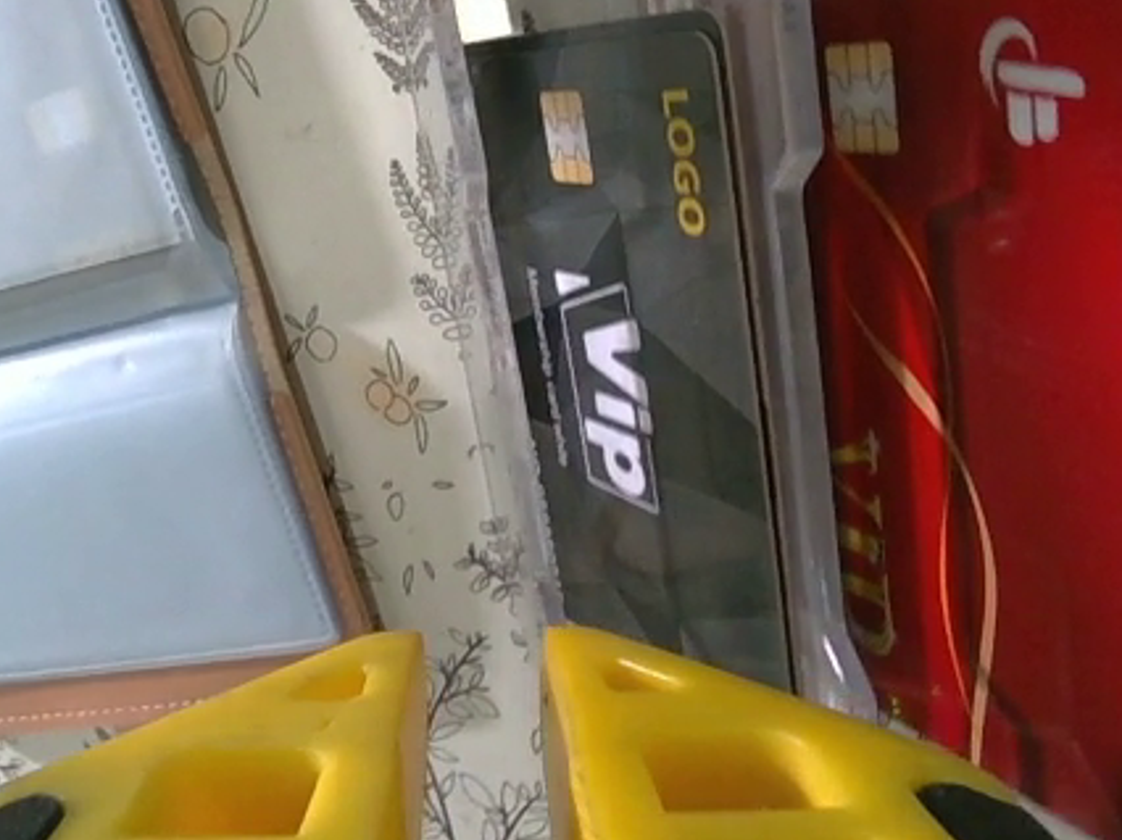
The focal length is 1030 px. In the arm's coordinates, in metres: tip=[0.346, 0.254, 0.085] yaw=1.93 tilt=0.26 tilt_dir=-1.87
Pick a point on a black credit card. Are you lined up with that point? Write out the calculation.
Black credit card: at (636, 341)
Spot straight below the gripper: (552, 455)
Offset right in the image ≈ 0.011 m
Offset up in the image ≈ 0.020 m
Image right, in the arm's axes = (cos(yaw), sin(yaw)) = (cos(1.93), sin(1.93)) = (-0.352, 0.936)
Image up, in the arm's axes = (-sin(yaw), cos(yaw)) = (-0.936, -0.352)
Move = offset right × image right + offset up × image up = 0.011 × (-0.352, 0.936) + 0.020 × (-0.936, -0.352) = (-0.023, 0.003) m
New position = tip + move = (0.346, 0.254) + (-0.023, 0.003) = (0.323, 0.257) m
Distance to move = √((-0.023)² + 0.003²) = 0.023 m
Lined up (within 0.02 m)? 0.023 ≥ 0.02, so no
